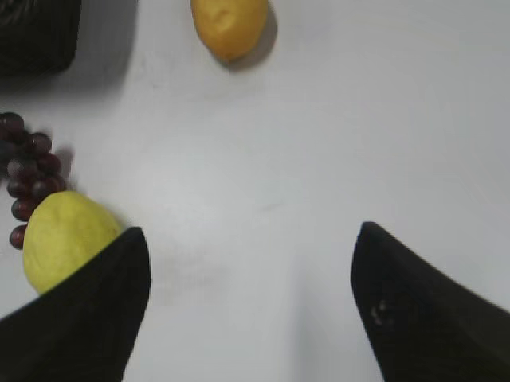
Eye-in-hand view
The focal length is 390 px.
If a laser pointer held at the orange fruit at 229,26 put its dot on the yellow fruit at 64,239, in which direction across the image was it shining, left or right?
left
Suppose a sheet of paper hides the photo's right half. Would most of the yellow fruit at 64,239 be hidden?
no
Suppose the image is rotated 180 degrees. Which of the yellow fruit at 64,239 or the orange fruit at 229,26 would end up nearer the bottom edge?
the orange fruit
